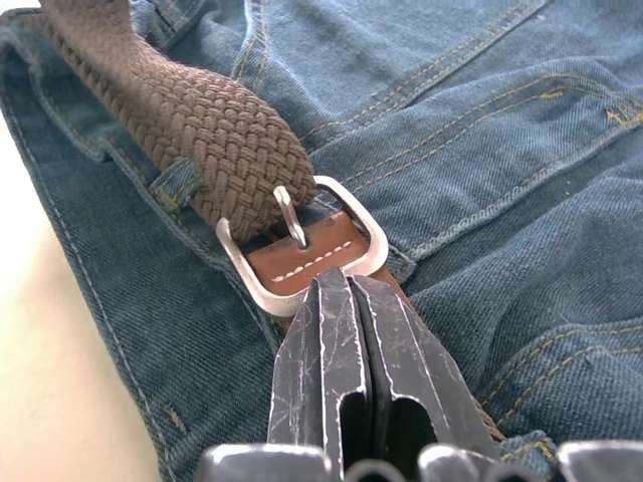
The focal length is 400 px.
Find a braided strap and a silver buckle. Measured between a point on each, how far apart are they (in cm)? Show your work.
Braided strap: at (182, 110), depth: about 11.8 cm
Silver buckle: at (279, 306), depth: about 10.1 cm
Gap across the image: about 6.4 cm
Depth gap = 11.8 - 10.1 = 1.7 cm
Distance = sqrt(gap across the image^2 + depth gap^2) = sqrt(6.4^2 + 1.7^2) = 6.6 cm
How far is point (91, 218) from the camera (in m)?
0.138
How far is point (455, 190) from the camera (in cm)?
13.3
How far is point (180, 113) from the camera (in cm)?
11.8
